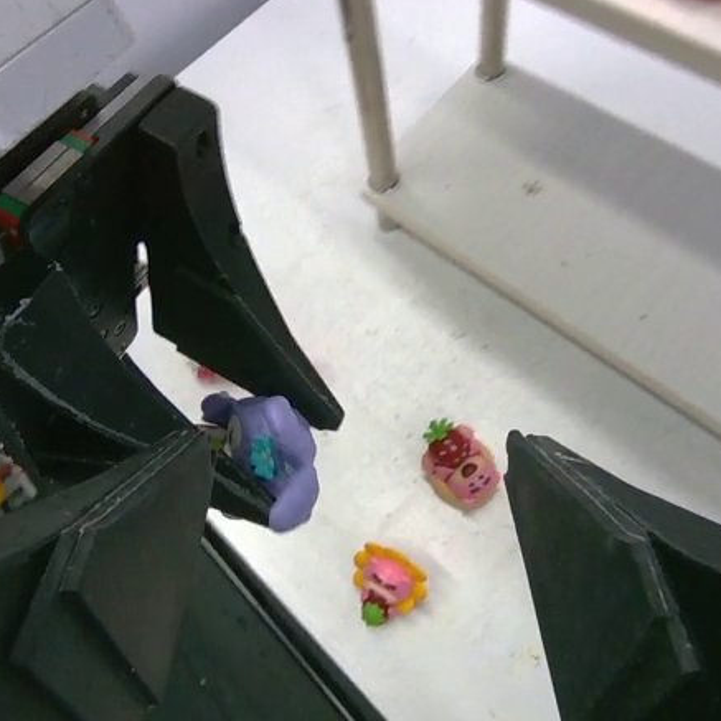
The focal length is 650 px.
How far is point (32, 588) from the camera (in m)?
0.063
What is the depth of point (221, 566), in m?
0.530
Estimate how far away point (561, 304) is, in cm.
51.3
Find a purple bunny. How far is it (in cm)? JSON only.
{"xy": [269, 436], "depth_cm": 20.3}
